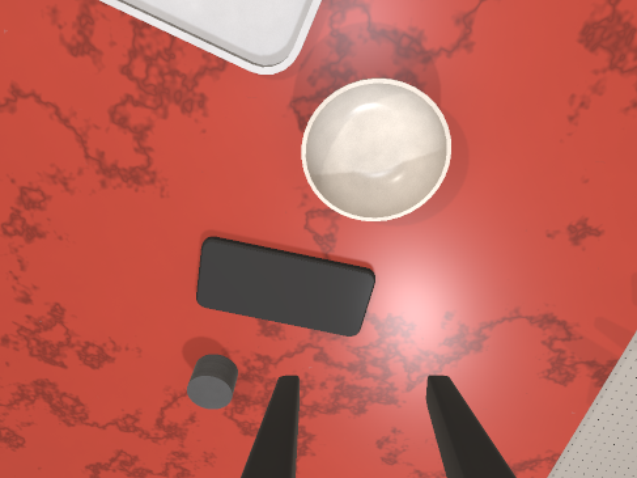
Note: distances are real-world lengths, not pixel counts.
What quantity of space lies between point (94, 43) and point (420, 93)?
232 mm

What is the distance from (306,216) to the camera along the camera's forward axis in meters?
0.420

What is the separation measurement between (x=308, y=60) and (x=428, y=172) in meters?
0.118

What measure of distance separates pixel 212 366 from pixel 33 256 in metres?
0.189

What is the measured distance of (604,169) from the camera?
0.387 meters

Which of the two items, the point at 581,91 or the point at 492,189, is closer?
the point at 581,91

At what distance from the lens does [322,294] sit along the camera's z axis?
1.464 ft

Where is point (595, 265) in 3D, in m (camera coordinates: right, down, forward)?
(0.230, 0.022, 0.427)

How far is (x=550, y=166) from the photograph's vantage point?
15.29 inches

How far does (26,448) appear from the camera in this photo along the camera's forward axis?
582 mm

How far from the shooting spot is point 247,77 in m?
0.369

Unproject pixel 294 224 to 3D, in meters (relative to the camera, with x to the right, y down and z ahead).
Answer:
(-0.019, -0.012, 0.424)

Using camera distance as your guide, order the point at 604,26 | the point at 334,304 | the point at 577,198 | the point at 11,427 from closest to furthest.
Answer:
the point at 604,26
the point at 577,198
the point at 334,304
the point at 11,427

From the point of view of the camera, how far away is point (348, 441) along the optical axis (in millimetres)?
546

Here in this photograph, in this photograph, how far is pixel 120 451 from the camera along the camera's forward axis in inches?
22.64

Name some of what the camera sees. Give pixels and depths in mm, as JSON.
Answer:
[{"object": "cylinder", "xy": [212, 381], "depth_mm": 475}, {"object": "bowl", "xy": [376, 149], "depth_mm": 385}, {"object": "phone", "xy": [283, 286], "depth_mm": 445}]

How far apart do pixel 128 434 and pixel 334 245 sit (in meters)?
0.330
